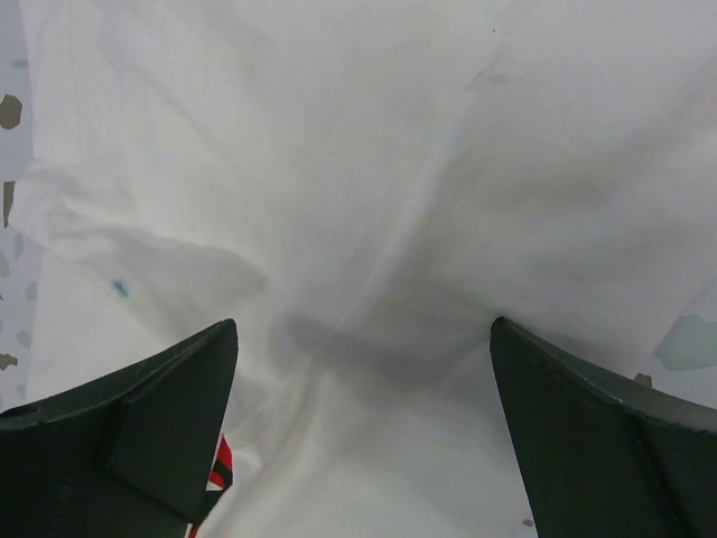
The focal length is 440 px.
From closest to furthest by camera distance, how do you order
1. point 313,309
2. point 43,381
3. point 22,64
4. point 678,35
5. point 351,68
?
1. point 678,35
2. point 351,68
3. point 313,309
4. point 22,64
5. point 43,381

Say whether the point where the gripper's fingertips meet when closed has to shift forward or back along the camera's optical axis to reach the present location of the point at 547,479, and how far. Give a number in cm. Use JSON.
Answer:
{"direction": "back", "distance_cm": 4.6}

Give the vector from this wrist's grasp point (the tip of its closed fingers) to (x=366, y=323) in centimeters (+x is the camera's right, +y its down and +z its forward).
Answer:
(0.1, 0.0, 2.1)

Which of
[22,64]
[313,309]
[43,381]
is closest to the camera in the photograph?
[313,309]

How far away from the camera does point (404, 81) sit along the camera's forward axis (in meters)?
0.145

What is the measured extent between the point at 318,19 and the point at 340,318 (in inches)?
4.24

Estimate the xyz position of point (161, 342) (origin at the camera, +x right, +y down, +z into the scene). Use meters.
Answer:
(-0.098, 0.032, 0.209)

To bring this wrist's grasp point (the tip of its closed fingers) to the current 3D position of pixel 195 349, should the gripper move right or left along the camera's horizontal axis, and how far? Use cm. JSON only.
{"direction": "left", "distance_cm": 4.2}

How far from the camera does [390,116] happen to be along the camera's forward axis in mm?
150

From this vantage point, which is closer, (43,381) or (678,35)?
(678,35)

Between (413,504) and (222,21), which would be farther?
(413,504)

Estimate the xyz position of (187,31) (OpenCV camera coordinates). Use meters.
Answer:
(-0.069, -0.094, 0.168)

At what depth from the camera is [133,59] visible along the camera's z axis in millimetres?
178

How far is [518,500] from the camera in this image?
6.58 inches

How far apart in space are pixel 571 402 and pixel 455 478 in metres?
0.100

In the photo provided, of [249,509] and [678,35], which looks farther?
[249,509]

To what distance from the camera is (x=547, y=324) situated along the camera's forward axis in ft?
0.487

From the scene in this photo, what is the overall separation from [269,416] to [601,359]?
137mm

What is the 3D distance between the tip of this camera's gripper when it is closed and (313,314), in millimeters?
35

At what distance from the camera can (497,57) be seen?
5.30 inches

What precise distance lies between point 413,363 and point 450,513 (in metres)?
0.067

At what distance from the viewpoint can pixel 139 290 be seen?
8.13 inches

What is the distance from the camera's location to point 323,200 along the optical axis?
0.165 metres

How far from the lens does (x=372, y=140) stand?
0.504 feet

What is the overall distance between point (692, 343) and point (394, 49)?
0.436 ft

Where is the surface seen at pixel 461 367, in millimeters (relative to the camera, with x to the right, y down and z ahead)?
(34, 33, 162)

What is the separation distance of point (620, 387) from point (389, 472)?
122 mm
